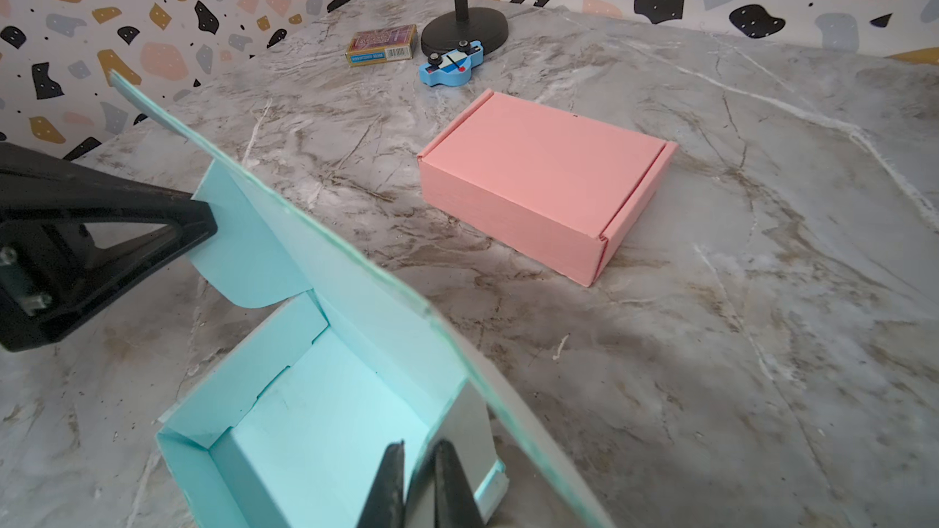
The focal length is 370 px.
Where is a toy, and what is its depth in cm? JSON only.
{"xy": [448, 68], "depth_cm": 42.1}
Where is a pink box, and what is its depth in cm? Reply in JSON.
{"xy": [550, 178], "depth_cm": 25.2}
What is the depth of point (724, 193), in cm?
26.9
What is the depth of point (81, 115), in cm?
54.0
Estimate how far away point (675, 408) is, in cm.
19.3
